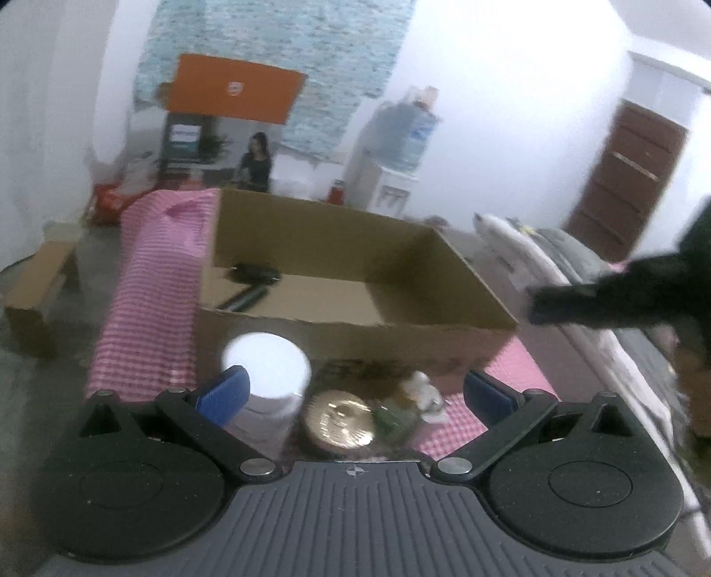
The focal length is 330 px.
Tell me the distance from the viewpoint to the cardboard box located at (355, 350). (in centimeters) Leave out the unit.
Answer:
25.6
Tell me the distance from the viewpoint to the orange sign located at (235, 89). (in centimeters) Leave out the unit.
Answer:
88.9
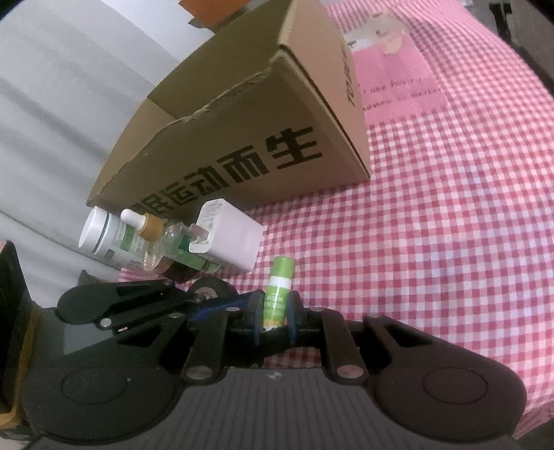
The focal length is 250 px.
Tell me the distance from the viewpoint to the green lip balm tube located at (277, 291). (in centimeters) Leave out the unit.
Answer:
13.6
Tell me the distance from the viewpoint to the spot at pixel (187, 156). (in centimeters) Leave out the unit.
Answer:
16.5
